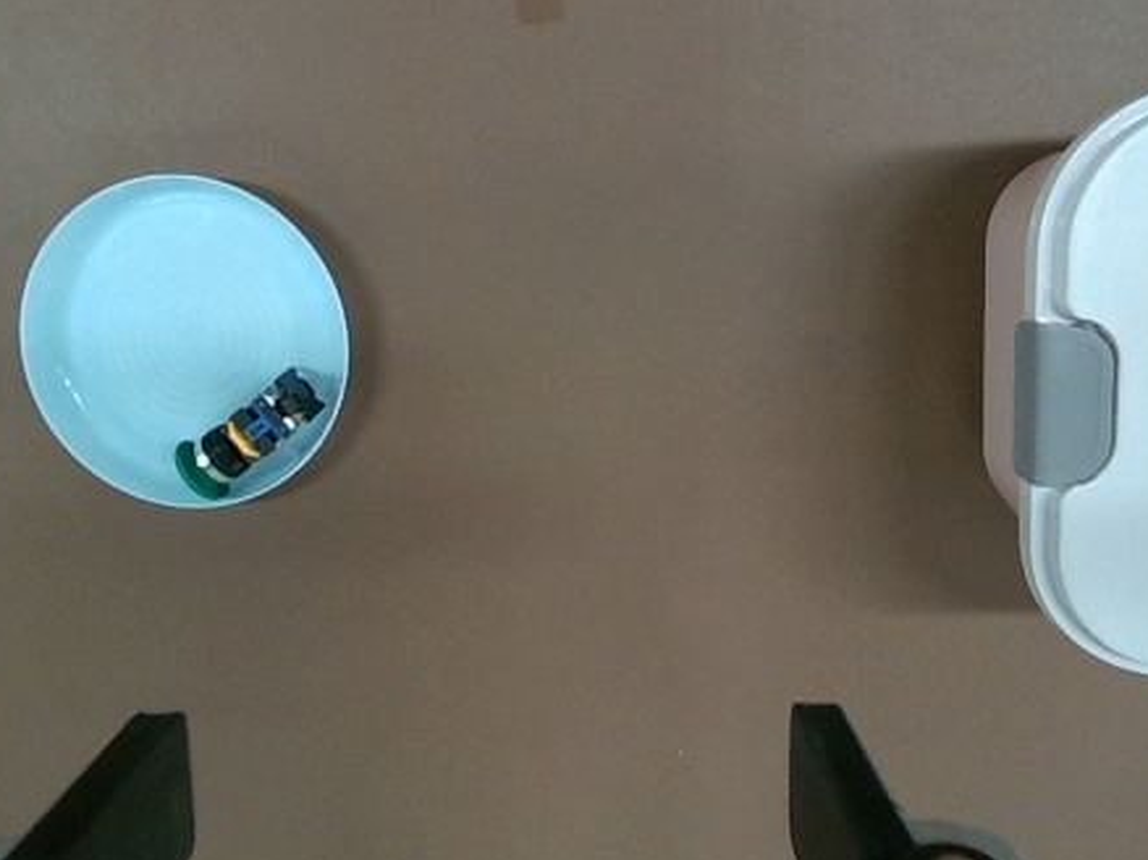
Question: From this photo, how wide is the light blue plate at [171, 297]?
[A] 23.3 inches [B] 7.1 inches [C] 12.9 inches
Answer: B

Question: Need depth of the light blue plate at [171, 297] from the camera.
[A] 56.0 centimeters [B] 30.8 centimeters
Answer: A

